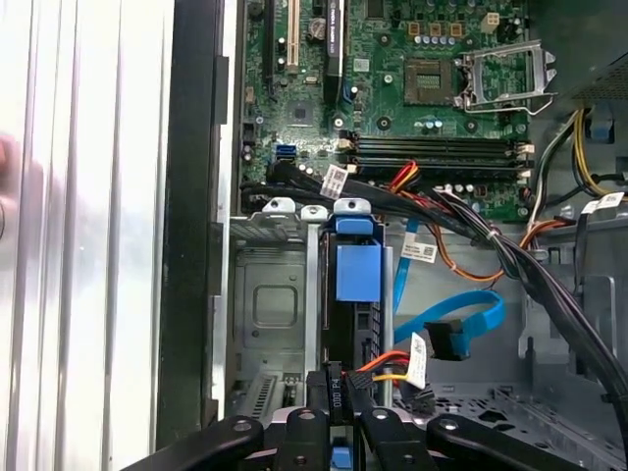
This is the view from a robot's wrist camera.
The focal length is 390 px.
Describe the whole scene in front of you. I'm looking down into an open computer case, with a green circuit board at the top and metal drive bays below it. Bundles of black, red, yellow and orange wires run across the case, along with a flat blue cable. My black gripper reaches in from the bottom, and a bright ridged metallic surface is on the left.
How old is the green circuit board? I can't tell from a photo.
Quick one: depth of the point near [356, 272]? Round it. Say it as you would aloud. eighteen centimetres
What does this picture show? It shows the inside of an opened computer, with its circuit board, cables and metal bays, and a black gripper reaching in from below.
